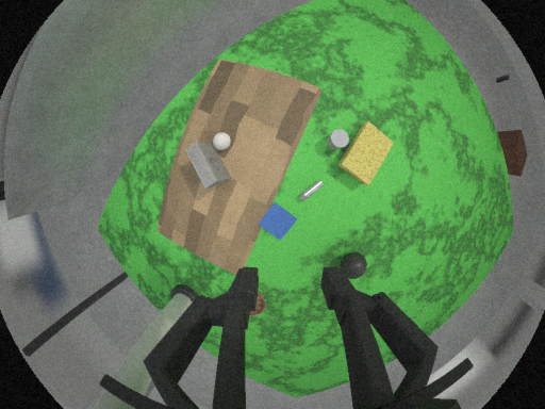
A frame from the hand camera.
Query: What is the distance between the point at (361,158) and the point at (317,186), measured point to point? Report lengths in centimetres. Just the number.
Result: 9.6
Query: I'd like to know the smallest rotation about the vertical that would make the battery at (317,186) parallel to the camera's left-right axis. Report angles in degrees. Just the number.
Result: 40
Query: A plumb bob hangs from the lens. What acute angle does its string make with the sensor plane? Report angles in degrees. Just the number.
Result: 78
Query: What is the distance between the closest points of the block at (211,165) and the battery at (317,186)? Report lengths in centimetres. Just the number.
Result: 13.3
